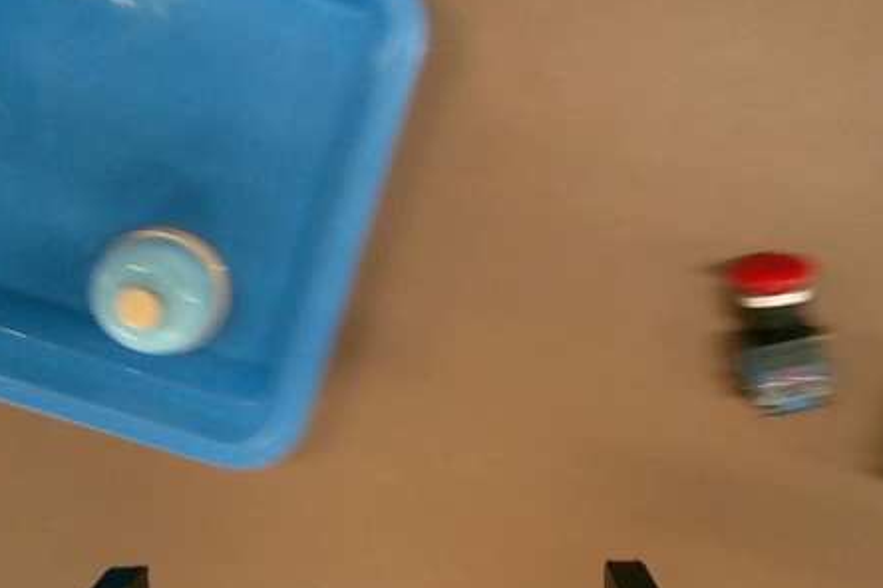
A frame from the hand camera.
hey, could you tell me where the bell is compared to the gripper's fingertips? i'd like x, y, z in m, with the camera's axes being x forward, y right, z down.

(0.200, -0.116, -0.062)

